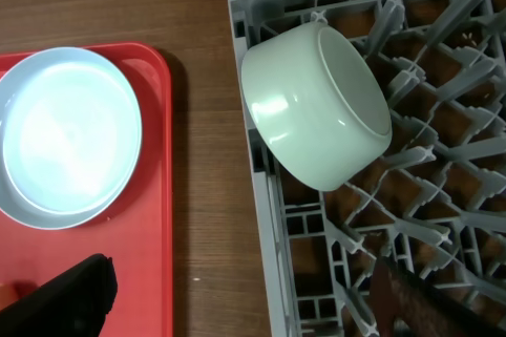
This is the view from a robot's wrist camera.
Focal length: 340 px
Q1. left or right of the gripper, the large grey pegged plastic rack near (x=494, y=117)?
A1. Right.

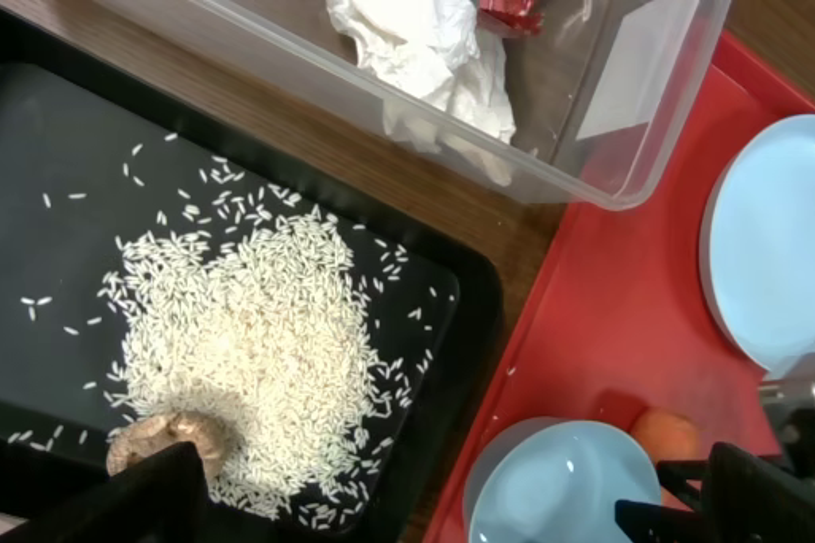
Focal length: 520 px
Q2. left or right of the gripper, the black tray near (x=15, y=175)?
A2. Left.

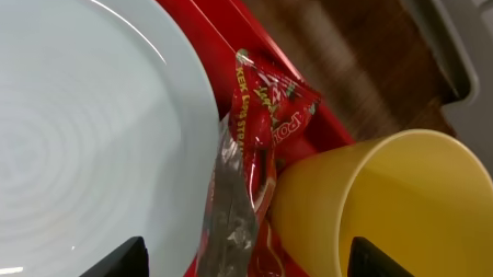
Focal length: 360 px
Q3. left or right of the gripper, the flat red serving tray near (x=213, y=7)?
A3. Left.

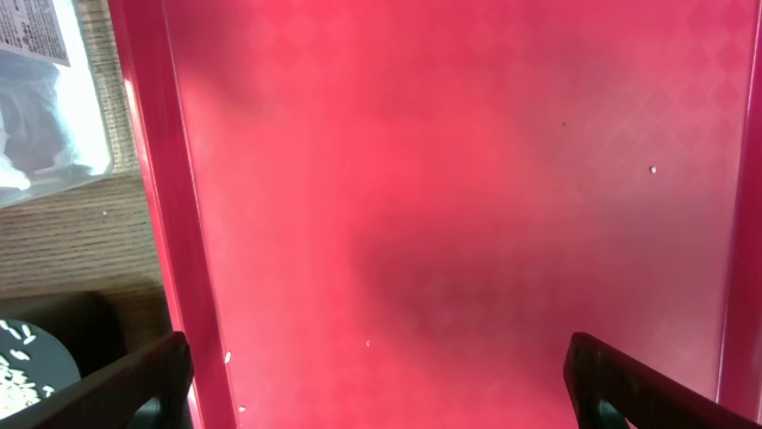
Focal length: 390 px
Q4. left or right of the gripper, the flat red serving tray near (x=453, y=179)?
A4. Right.

